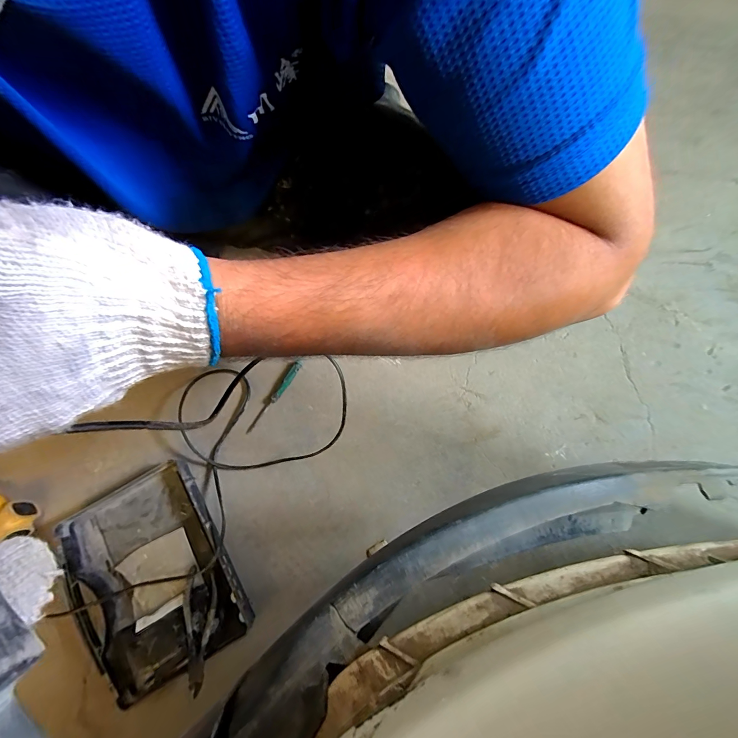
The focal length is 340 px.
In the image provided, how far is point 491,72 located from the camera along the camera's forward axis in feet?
0.430

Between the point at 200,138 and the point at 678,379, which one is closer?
the point at 200,138

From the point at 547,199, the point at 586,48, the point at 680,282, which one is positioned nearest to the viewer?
the point at 586,48

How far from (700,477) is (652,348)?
0.374m

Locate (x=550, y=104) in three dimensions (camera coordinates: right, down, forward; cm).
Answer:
(7.1, -10.3, 13.5)

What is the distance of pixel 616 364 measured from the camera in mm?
534

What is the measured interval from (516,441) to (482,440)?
53mm

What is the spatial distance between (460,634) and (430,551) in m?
0.040

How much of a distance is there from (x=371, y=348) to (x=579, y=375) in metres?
0.508

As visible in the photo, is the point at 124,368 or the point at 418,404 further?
the point at 418,404

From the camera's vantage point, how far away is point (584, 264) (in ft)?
0.510

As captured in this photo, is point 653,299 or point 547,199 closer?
point 547,199

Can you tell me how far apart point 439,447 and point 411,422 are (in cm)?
6.0

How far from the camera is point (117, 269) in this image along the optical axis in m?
0.114

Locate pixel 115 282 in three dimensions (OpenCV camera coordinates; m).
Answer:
(-0.081, -0.028, 0.113)

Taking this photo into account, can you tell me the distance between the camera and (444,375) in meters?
0.571

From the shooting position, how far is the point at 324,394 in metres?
0.581

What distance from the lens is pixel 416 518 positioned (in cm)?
52.7

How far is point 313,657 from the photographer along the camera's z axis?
167 mm

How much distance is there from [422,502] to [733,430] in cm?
49.9

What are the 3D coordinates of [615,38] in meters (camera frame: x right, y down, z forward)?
(0.094, -0.126, 0.131)

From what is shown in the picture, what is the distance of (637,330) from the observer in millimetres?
531

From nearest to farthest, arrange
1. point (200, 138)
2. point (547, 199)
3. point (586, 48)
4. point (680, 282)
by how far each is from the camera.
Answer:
point (586, 48) → point (547, 199) → point (200, 138) → point (680, 282)
